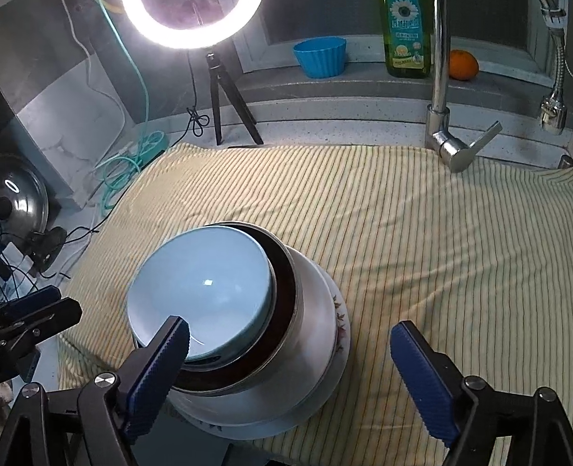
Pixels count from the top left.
The range from the camera to the surface at (427,275) is 11.0 in.
The surface at (147,417) sits 2.7 in from the camera.
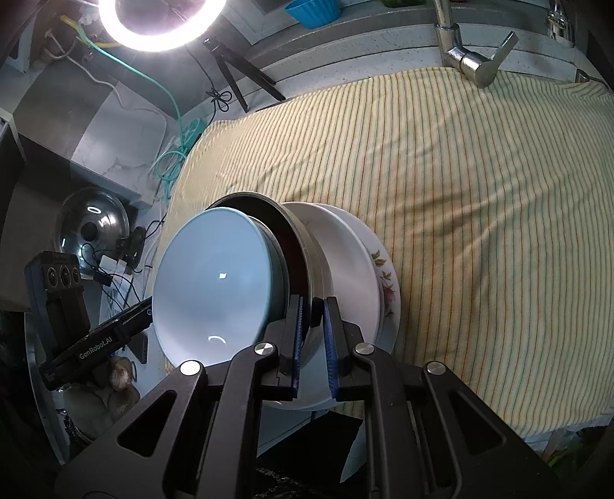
The range from the camera to the surface at (295,339) is 3.4 in.
The surface at (371,217) sits 8.9 in from the camera.
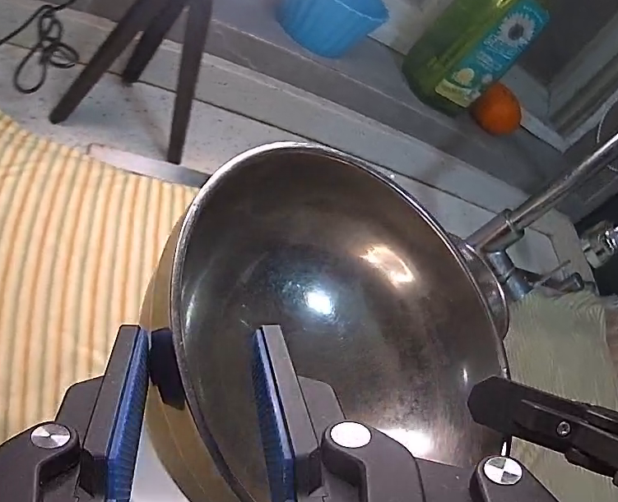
The range from the camera to the surface at (578,191) is 30.9 in.
The surface at (58,439) sits 2.9 in from the camera.
